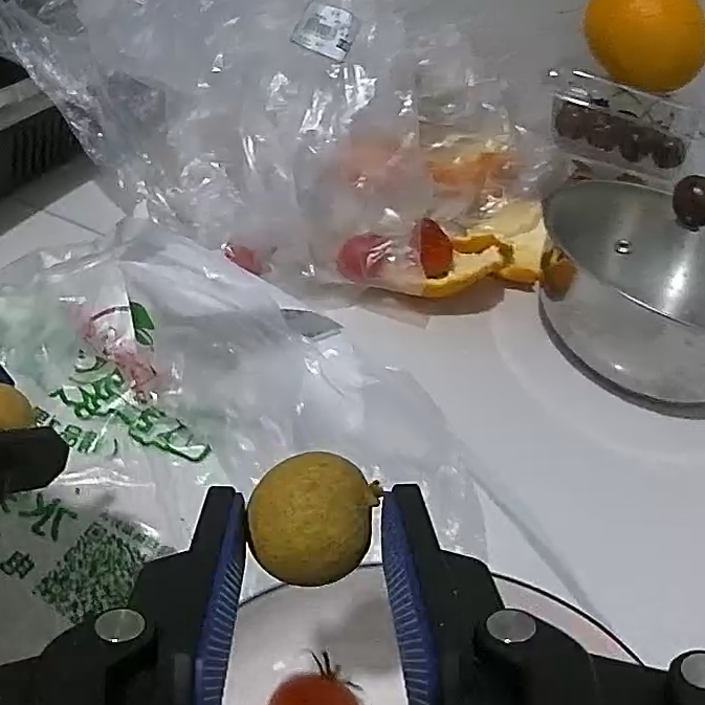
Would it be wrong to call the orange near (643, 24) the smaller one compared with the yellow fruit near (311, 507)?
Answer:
Yes
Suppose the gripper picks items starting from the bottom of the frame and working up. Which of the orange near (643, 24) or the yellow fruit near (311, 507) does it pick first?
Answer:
The yellow fruit
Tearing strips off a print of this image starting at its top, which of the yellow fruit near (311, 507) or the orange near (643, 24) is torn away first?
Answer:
The orange
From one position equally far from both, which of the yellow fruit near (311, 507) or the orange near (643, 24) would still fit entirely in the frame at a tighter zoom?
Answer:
The yellow fruit
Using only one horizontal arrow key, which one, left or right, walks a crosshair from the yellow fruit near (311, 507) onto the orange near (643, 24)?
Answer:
Right
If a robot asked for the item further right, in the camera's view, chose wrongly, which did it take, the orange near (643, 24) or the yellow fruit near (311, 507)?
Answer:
The yellow fruit
